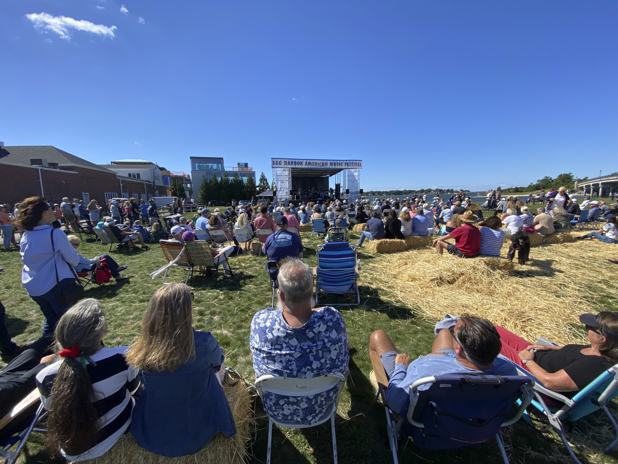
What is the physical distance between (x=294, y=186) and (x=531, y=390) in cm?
3543

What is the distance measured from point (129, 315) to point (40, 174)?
93.4ft

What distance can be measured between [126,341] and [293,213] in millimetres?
11194

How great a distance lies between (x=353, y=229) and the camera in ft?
38.5

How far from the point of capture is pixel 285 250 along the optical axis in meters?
4.29

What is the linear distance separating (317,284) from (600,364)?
120 inches

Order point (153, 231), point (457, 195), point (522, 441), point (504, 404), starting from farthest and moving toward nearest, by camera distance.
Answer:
point (457, 195)
point (153, 231)
point (522, 441)
point (504, 404)

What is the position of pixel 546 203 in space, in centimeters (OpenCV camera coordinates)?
(1670, -198, 1758)

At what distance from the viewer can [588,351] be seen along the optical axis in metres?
1.88

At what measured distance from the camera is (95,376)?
4.74ft

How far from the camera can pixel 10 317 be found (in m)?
4.08

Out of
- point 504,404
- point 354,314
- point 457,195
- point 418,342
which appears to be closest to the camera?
point 504,404

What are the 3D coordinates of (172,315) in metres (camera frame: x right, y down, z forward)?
(-0.79, 0.49, 1.46)

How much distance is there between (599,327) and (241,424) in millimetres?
2728

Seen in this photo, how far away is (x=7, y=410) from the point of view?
167cm

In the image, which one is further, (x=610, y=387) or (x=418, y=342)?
(x=418, y=342)

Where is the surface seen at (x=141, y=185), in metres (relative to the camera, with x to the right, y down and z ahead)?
(-27.86, -7.74, 41.69)

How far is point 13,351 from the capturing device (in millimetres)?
2990

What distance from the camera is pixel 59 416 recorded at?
135cm

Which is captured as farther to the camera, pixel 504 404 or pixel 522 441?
pixel 522 441

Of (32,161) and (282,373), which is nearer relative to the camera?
(282,373)

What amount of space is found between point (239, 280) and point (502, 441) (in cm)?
485

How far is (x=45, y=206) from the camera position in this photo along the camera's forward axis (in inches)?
115
